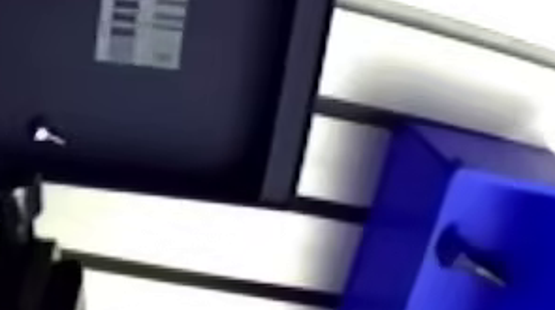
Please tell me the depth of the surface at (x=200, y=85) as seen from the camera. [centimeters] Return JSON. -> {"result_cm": 31.3}
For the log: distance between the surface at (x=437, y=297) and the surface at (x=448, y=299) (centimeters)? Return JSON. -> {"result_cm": 0.7}
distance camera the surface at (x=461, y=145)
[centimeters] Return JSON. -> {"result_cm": 31.3}
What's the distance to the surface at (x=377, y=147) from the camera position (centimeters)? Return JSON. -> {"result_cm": 34.4}
